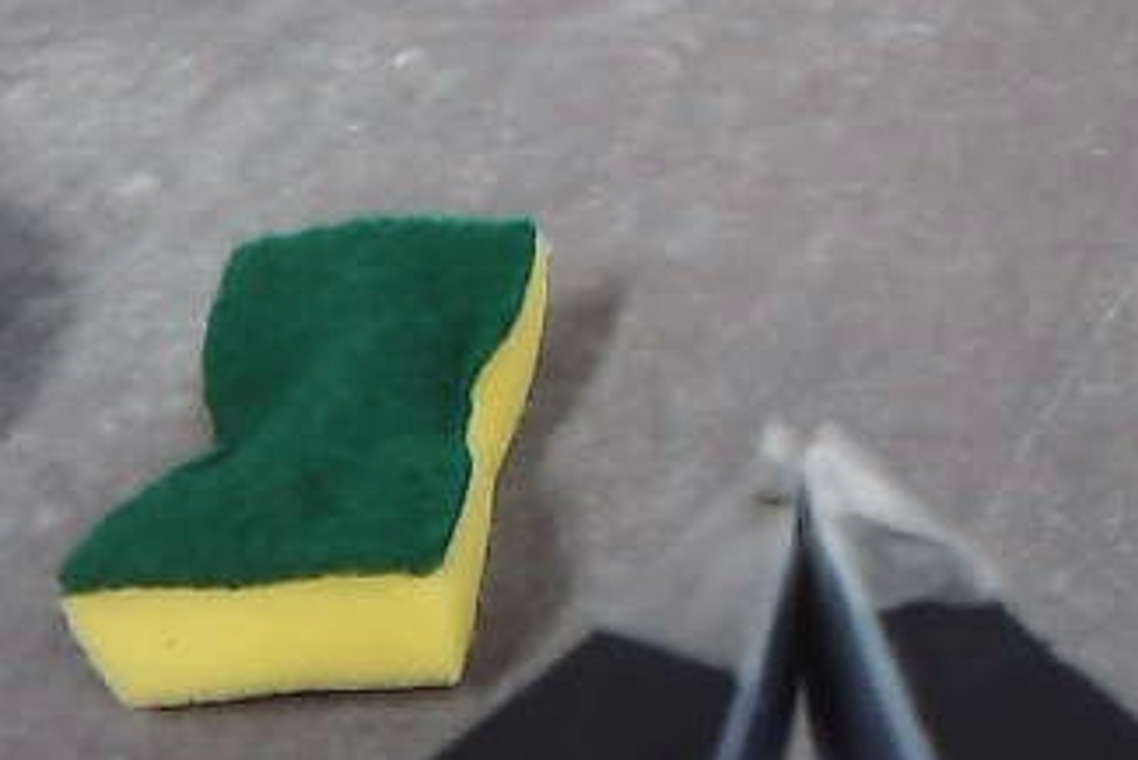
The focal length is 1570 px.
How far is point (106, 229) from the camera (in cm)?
42.0
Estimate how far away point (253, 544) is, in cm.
26.5
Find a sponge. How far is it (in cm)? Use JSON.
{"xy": [306, 558], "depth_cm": 26.1}
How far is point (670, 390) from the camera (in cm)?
33.3
